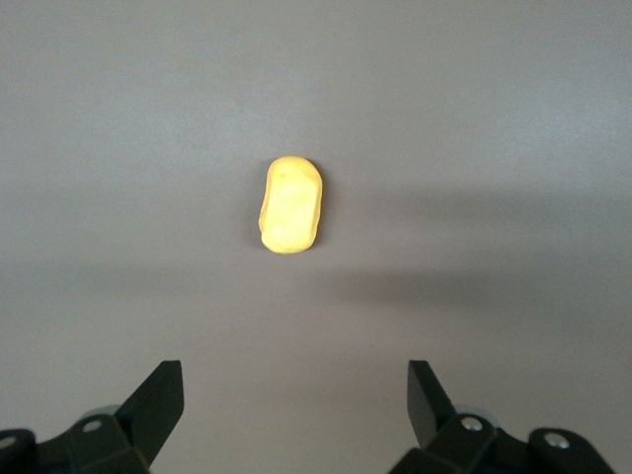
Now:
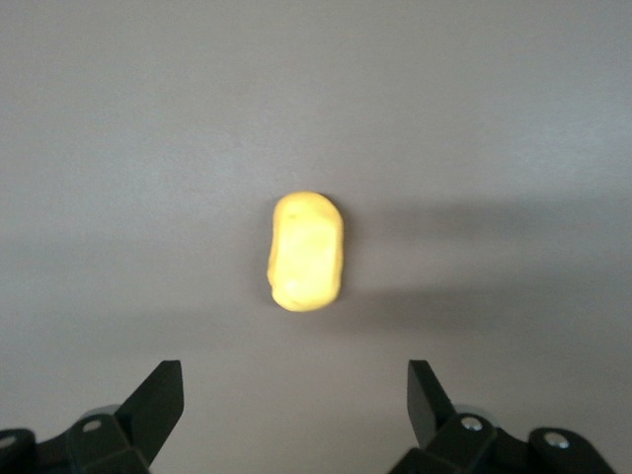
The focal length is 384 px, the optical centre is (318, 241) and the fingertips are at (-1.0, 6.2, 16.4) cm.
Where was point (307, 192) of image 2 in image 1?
[296, 156]
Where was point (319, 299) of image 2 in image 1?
[299, 244]
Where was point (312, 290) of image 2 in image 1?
[293, 236]
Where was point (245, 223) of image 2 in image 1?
[243, 178]
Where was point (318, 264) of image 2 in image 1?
[300, 215]
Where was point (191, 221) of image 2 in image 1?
[197, 173]
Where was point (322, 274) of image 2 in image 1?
[302, 223]
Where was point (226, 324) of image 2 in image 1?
[222, 261]
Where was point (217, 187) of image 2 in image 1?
[221, 145]
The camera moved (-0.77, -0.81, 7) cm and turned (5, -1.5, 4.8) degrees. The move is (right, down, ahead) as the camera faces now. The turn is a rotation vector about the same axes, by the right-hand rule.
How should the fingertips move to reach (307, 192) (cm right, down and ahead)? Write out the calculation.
In image 1: (296, 156)
Lens distortion: small
Without the rotation = (296, 156) rotated by (-5, 1.5, -4.8) degrees = (301, 192)
Parallax in x = 301 - 307 = -6 px, too small to triangulate
Depth ≈ 29.1 cm
Right of the camera = (x - centre x) × depth / focal length = (307 - 318) × 29.1 / 384 = -0.8 cm
Down from the camera = (y - centre y) × depth / focal length = (192 - 241) × 29.1 / 384 = -3.7 cm
From the fingertips = (right, down, depth) - fingertips = (-0.8, -3.7, 29.1) - (-1.0, 6.2, 16.4) = (0.2, -9.9, 12.7) cm
Between the fingers? no
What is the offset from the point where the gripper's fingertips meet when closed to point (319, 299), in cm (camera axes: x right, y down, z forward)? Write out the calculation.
In image 1: (299, 244)
Lens distortion: small
Without the rotation = (299, 244) rotated by (-5, 1.5, -4.8) degrees = (311, 279)
Parallax in y = 279 - 299 = -20 px
Pixels from centre = 279 - 241 = 38 px
Depth = (focal length × move down - pixels from centre × move ahead) / parallax = (384 × (-0.81) - 38 × 7) / (-20) = (-311.04 - 266) / (-20) = -577.04 / (-20) = 28.9 cm
Right of the camera = (x - centre x) × depth / focal length = (319 - 318) × 28.9 / 384 = 0.1 cm
Down from the camera = (y - centre y) × depth / focal length = (299 - 241) × 28.9 / 384 = 4.4 cm
From the fingertips = (right, down, depth) - fingertips = (0.1, 4.4, 28.9) - (-1.0, 6.2, 16.4) = (1.1, -1.8, 12.5) cm
Between the fingers? no
